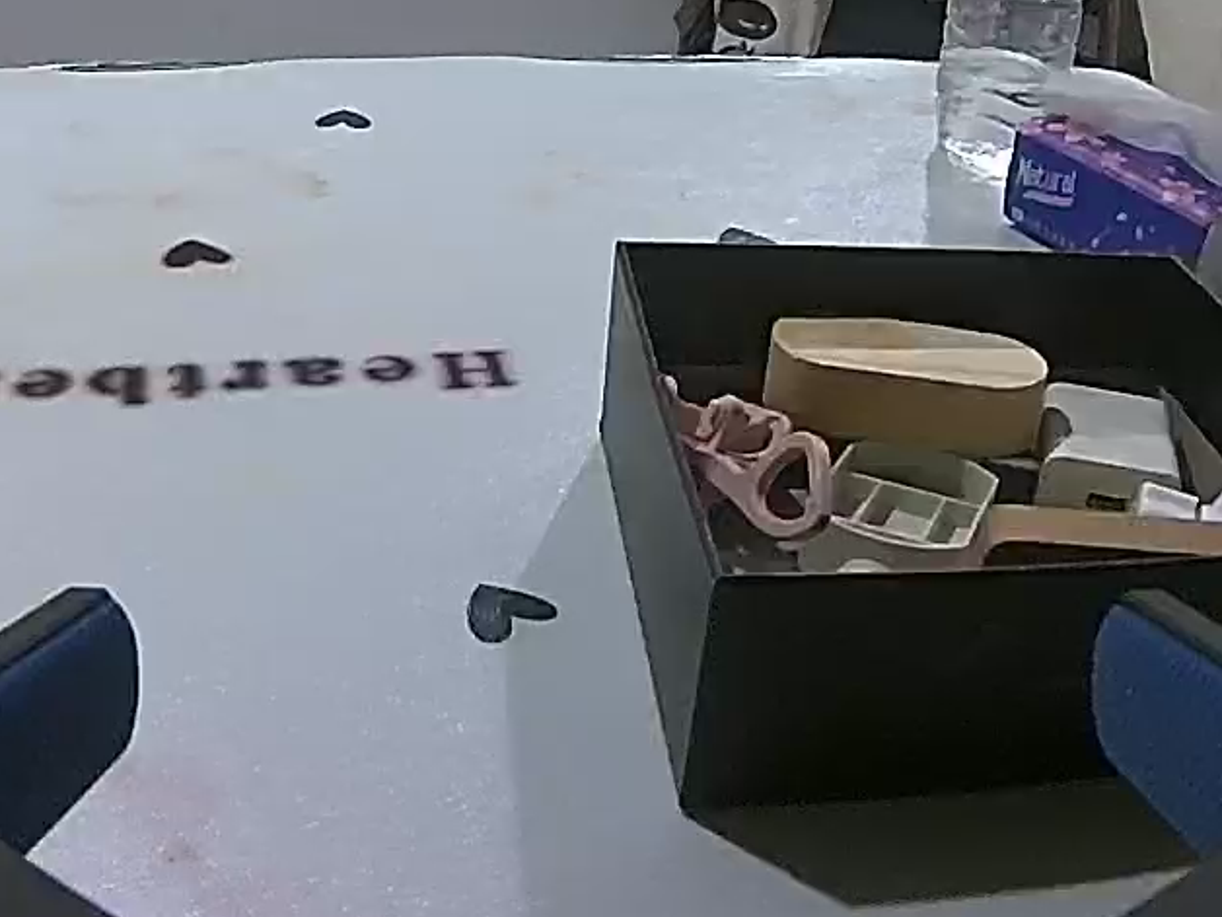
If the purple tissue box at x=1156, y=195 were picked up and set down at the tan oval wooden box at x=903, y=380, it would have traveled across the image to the left.
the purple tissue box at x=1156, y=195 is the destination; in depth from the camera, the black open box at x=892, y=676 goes farther
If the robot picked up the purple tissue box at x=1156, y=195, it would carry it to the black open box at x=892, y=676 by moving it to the left in the frame.
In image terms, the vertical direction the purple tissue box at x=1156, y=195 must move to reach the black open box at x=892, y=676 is down.
